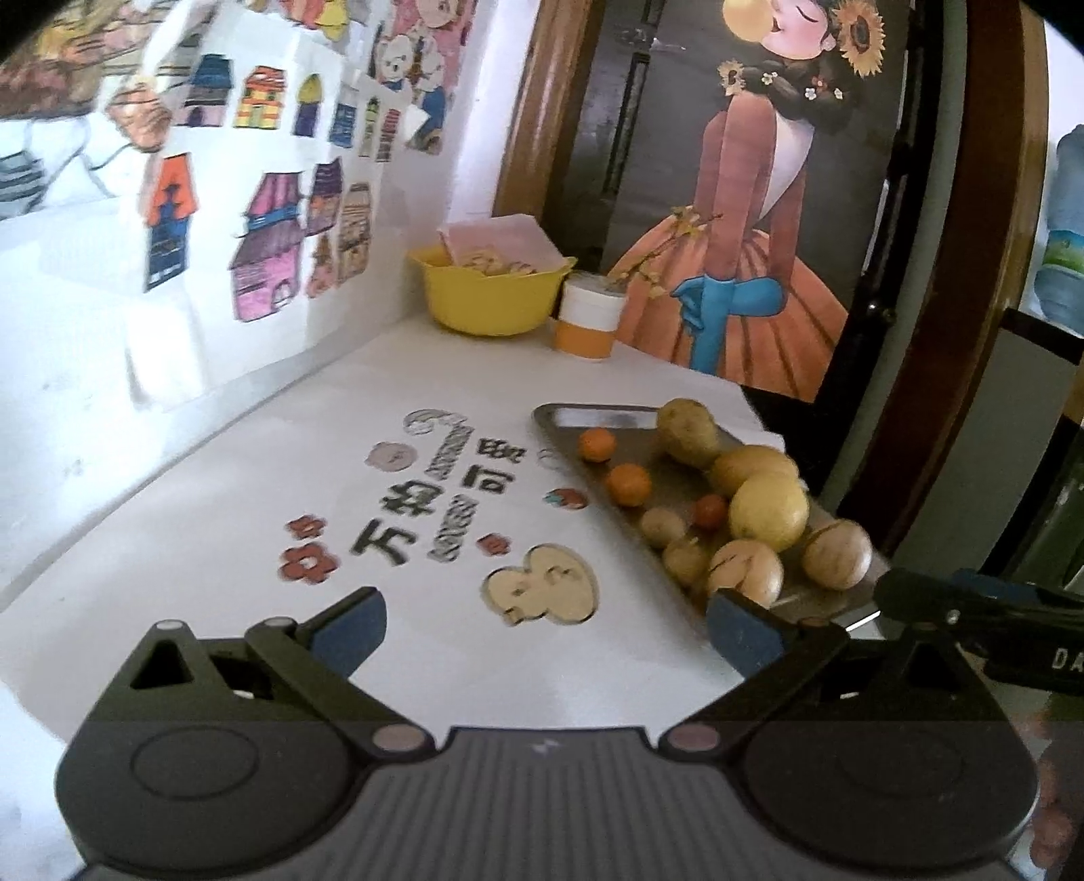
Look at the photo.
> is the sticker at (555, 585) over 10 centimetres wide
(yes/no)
No
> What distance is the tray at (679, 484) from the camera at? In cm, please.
It's 39.3 centimetres away.
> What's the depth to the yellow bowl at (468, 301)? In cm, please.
That's 57.3 centimetres.
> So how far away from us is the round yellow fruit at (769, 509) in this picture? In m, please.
Roughly 0.302 metres from the viewpoint.
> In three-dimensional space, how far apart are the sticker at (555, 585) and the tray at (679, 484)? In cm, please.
That's roughly 17.1 centimetres.
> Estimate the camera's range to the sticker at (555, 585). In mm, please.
Depth: 265 millimetres.
